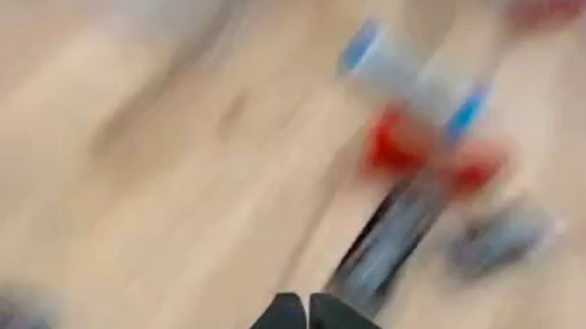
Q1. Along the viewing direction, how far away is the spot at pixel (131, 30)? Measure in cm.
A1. 32.1

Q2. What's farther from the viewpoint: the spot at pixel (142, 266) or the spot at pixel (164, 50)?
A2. spot at pixel (164, 50)

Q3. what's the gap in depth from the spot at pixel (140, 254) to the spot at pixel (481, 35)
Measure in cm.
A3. 18.9

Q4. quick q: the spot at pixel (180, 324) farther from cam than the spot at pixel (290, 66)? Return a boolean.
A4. false

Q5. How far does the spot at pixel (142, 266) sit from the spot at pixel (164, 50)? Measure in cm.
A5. 13.5

